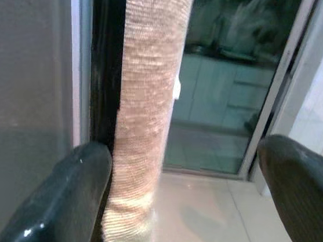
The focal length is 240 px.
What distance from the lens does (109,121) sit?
0.09 metres

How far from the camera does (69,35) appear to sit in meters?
0.08

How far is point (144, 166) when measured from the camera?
0.366ft

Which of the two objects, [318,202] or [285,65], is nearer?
[318,202]

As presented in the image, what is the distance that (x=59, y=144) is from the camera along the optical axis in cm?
10.1

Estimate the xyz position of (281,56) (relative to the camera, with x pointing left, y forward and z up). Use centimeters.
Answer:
(-59.8, 117.9, 32.3)

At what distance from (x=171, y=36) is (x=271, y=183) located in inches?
2.58

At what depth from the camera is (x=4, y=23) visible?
0.08 m

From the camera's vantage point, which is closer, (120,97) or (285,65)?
(120,97)

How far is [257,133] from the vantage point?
52.03 inches

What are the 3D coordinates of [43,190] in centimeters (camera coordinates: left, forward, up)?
(3.0, 5.9, -1.7)

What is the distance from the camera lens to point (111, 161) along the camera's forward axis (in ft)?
0.31

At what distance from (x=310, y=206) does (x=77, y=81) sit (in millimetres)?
88

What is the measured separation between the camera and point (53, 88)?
0.302 ft

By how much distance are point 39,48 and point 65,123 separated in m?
0.03

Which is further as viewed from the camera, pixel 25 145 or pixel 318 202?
pixel 25 145

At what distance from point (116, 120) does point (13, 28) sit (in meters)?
0.05
